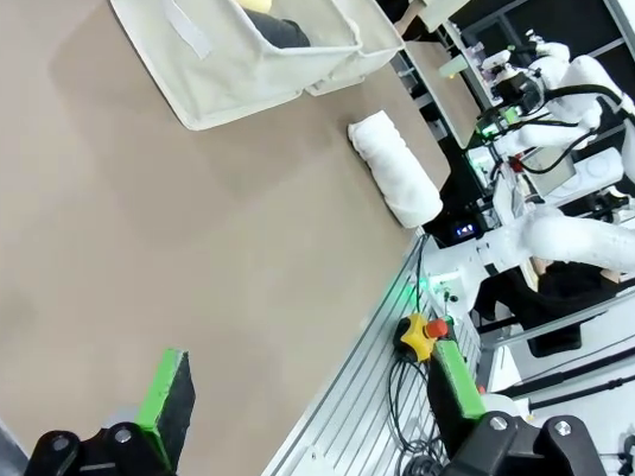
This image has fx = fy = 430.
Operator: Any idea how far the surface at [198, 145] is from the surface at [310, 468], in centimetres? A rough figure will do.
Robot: 47 cm
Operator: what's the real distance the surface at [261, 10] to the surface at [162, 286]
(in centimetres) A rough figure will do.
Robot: 43 cm
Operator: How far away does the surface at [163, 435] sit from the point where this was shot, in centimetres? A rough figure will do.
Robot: 10 cm
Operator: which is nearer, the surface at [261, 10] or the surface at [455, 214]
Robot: The surface at [261, 10]
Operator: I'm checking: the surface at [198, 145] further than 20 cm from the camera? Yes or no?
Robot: Yes
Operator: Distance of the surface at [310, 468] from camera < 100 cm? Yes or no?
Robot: Yes
